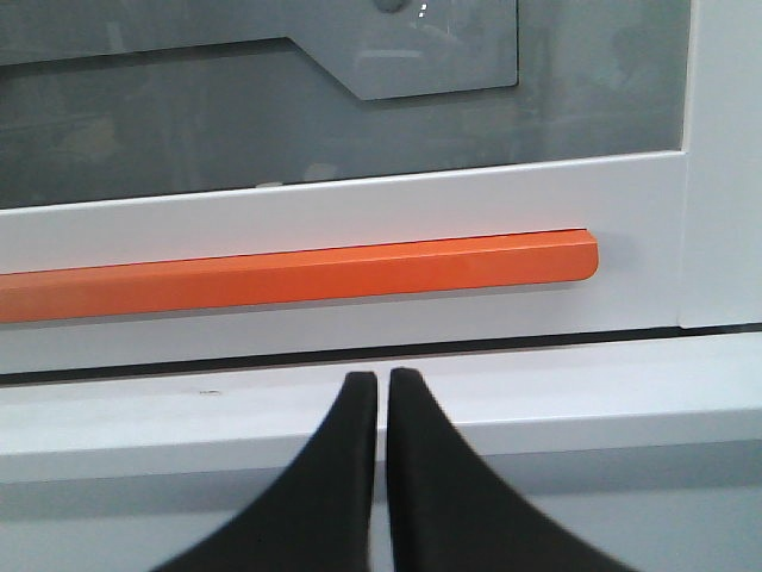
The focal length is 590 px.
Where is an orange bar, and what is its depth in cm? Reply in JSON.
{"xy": [358, 269], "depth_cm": 32.0}
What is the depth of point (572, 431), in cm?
30.1
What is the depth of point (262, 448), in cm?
30.9
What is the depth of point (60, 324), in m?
0.345
